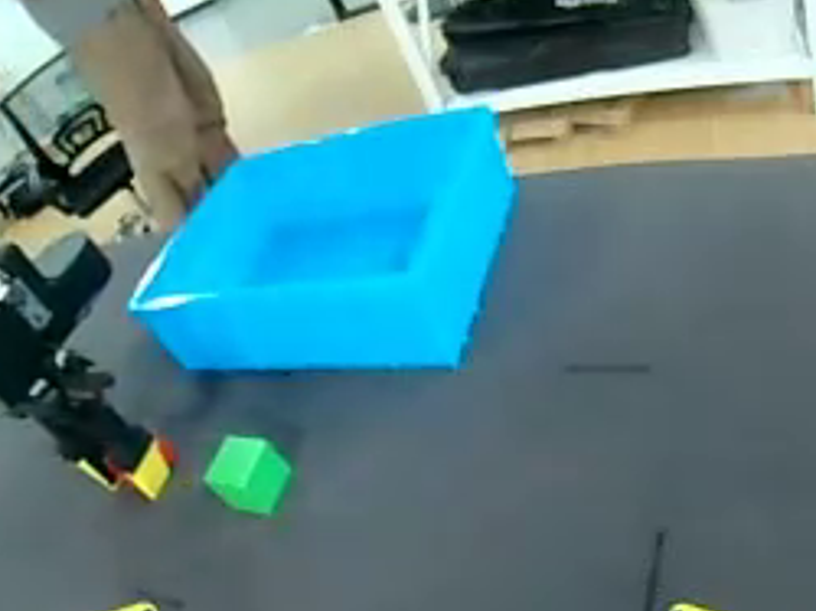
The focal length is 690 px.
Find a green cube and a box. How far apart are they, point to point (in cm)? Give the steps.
Green cube: at (246, 478), depth ~ 35.3 cm
Box: at (324, 253), depth ~ 51.0 cm
Offset in the image plane ~ 14.8 cm
Depth offset = 51.0 - 35.3 = 15.7 cm
Distance = sqrt(offset in the image plane**2 + depth offset**2) = sqrt(14.8**2 + 15.7**2) = 21.6 cm
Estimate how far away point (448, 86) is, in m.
1.926
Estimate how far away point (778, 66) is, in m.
1.474
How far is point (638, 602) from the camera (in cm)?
26.1
